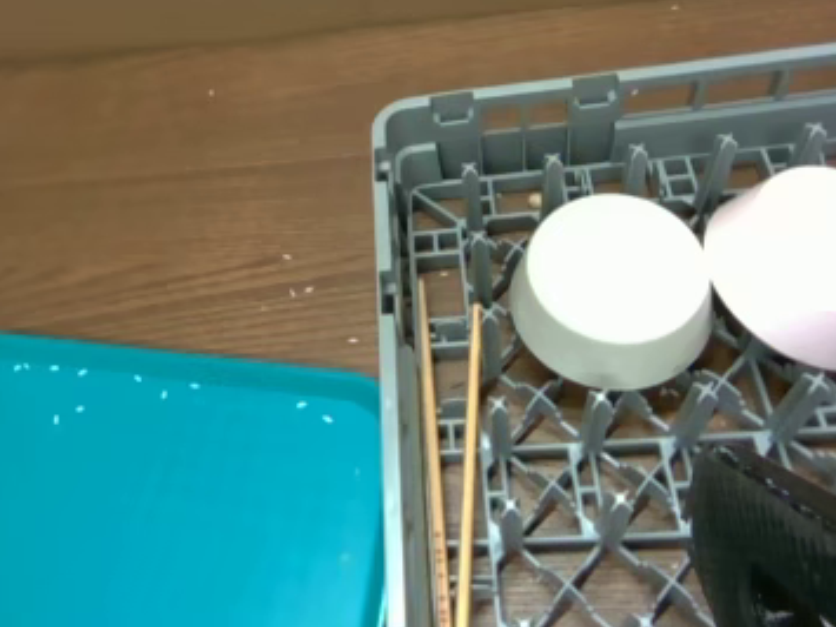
If I flick the small white bowl at (611, 300) sideways toward whichever left-or-right border of the image is farthest, does it go left or right?
Answer: left
Facing the lens head-on, would the small white bowl at (611, 300) be off to your left or right?
Answer: left
